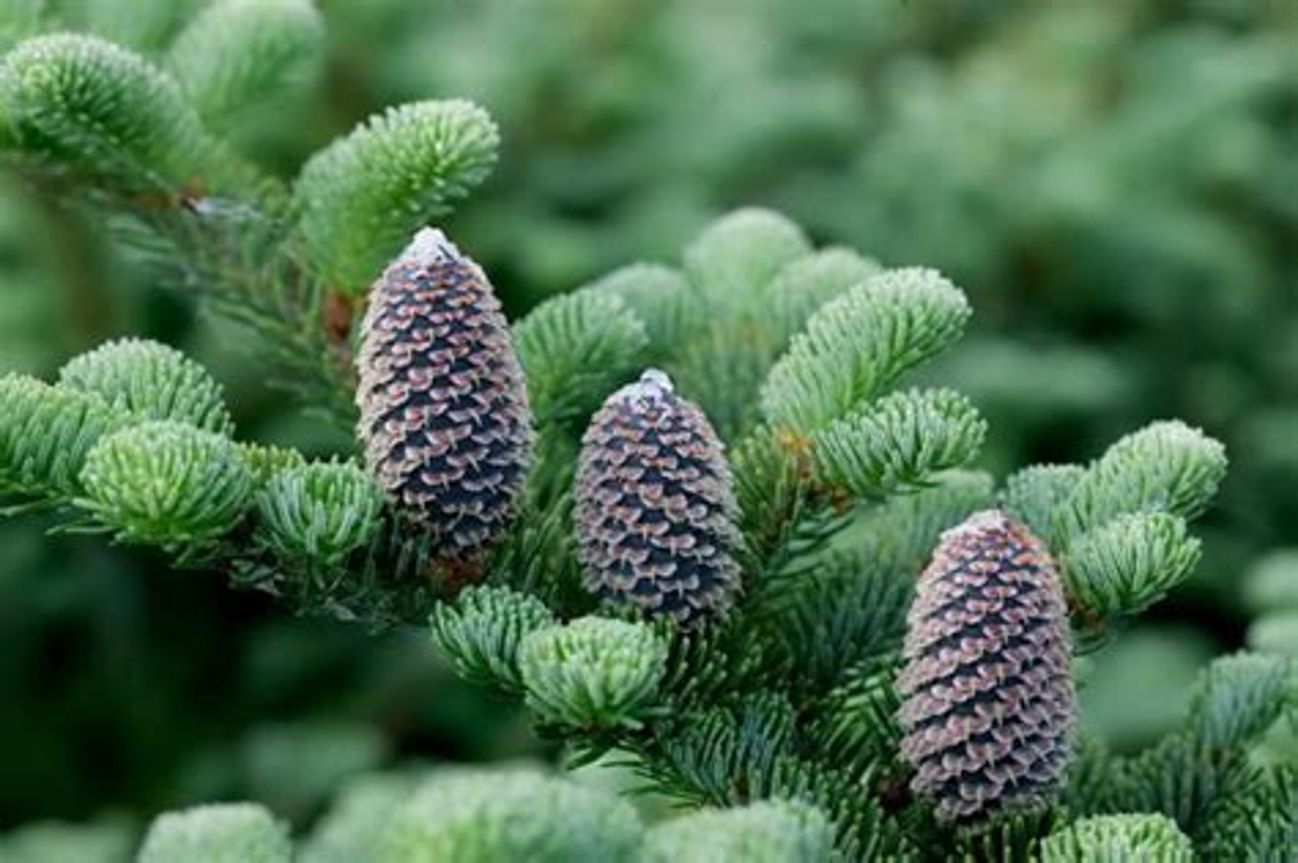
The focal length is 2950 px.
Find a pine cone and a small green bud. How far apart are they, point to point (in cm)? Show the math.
Pine cone: at (444, 398), depth: about 59.9 cm
Small green bud: at (168, 486), depth: about 56.4 cm
Difference in the image plane: about 5.3 cm
Depth difference = 59.9 - 56.4 = 3.5 cm
Distance = sqrt(difference in the image plane^2 + depth difference^2) = sqrt(5.3^2 + 3.5^2) = 6.4 cm
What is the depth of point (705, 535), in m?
0.602
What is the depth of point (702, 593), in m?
0.605
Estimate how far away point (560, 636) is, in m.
0.564
